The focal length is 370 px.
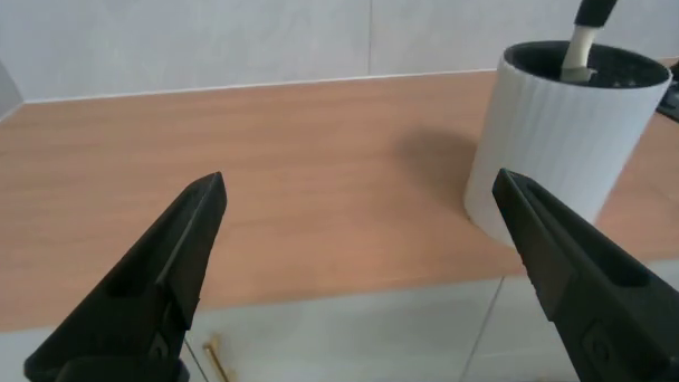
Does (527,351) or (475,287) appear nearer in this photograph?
(475,287)

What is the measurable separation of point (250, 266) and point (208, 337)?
0.09m

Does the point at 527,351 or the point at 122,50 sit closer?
the point at 527,351

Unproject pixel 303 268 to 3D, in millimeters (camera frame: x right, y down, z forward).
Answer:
(-38, 81, 378)

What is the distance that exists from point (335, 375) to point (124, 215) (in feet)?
1.19

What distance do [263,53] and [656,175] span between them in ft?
2.32

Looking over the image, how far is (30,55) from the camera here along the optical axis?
693mm

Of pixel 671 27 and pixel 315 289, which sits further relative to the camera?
pixel 671 27

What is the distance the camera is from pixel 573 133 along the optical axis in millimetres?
307

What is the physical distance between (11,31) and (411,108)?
0.76 meters

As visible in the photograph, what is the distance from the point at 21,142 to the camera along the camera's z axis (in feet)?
2.00

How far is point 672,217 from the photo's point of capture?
0.44 meters

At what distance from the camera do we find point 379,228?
42.5 cm

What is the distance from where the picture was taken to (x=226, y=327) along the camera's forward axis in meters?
0.38

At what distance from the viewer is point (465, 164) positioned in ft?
1.73

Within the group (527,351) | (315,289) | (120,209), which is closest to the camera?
(315,289)

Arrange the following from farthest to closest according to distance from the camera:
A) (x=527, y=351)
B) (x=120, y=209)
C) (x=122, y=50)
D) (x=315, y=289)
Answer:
(x=122, y=50), (x=527, y=351), (x=120, y=209), (x=315, y=289)

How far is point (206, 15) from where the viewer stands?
696 millimetres

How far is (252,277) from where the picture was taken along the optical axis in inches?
14.54

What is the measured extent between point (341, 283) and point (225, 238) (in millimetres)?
149

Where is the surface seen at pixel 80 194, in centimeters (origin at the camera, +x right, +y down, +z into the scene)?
(-35.4, 0.5, 48.5)

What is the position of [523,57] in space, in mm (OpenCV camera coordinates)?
(177, -129, 350)

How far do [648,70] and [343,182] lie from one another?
13.11 inches
